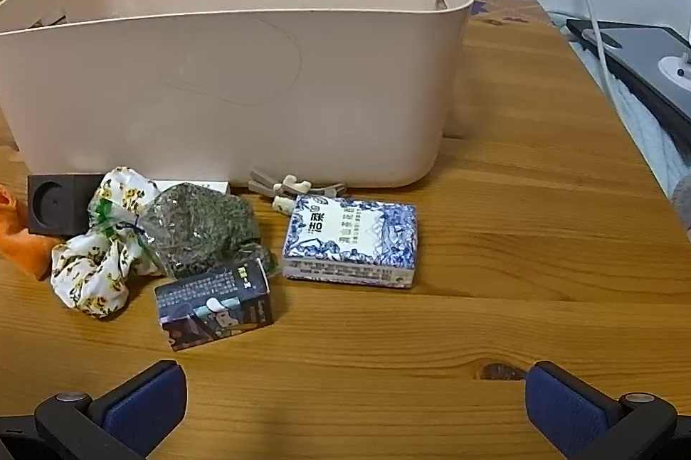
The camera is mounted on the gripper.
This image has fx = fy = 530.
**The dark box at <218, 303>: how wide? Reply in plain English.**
Probably around 3.1 cm.

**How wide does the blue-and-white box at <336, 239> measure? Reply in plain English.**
Looks like 6.3 cm.

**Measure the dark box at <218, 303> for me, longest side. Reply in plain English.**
Probably 5.0 cm.

